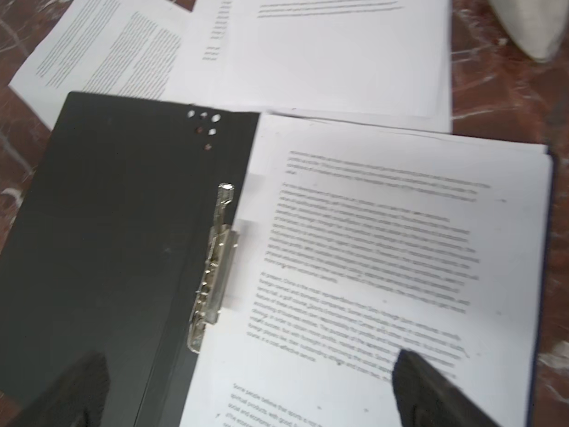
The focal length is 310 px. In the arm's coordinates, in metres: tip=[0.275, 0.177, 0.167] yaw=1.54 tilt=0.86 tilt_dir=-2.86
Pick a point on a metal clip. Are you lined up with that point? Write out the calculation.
Metal clip: pixel (223, 237)
Going straight down, the gripper lands at: (314, 330)
Offset right in the image ≈ -0.064 m
Offset up in the image ≈ 0.065 m
Image right, in the arm's axes = (cos(yaw), sin(yaw)) = (cos(1.54), sin(1.54)) = (0.031, 1.000)
Image up, in the arm's axes = (-sin(yaw), cos(yaw)) = (-1.000, 0.031)
Move = offset right × image right + offset up × image up = -0.064 × (0.031, 1.000) + 0.065 × (-1.000, 0.031) = (-0.067, -0.062) m
Target = tip + move = (0.275, 0.177) + (-0.067, -0.062) = (0.208, 0.115) m
Length of the move = √((-0.067)² + (-0.062)²) = 0.091 m
Lined up (within 0.02 m)? 0.091 ≥ 0.02, so no
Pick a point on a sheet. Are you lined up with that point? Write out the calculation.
Sheet: pixel (391, 228)
Going straight down, the gripper lands at: (314, 330)
Offset right in the image ≈ 0.063 m
Offset up in the image ≈ 0.067 m
Image right, in the arm's axes = (cos(yaw), sin(yaw)) = (cos(1.54), sin(1.54)) = (0.031, 1.000)
Image up, in the arm's axes = (-sin(yaw), cos(yaw)) = (-1.000, 0.031)
Move = offset right × image right + offset up × image up = 0.063 × (0.031, 1.000) + 0.067 × (-1.000, 0.031) = (-0.065, 0.065) m
Target = tip + move = (0.275, 0.177) + (-0.065, 0.065) = (0.210, 0.242) m
Length of the move = √((-0.065)² + 0.065²) = 0.092 m
Lined up (within 0.02 m)? 0.092 ≥ 0.02, so no
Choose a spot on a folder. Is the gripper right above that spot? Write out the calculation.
Folder: pixel (107, 260)
Going straight down, the gripper lands at: (314, 330)
Offset right in the image ≈ -0.198 m
Offset up in the image ≈ 0.056 m
Image right, in the arm's axes = (cos(yaw), sin(yaw)) = (cos(1.54), sin(1.54)) = (0.031, 1.000)
Image up, in the arm's axes = (-sin(yaw), cos(yaw)) = (-1.000, 0.031)
Move = offset right × image right + offset up × image up = -0.198 × (0.031, 1.000) + 0.056 × (-1.000, 0.031) = (-0.062, -0.196) m
Target = tip + move = (0.275, 0.177) + (-0.062, -0.196) = (0.213, -0.019) m
Length of the move = √((-0.062)² + (-0.196)²) = 0.206 m
Lined up (within 0.02 m)? 0.206 ≥ 0.02, so no
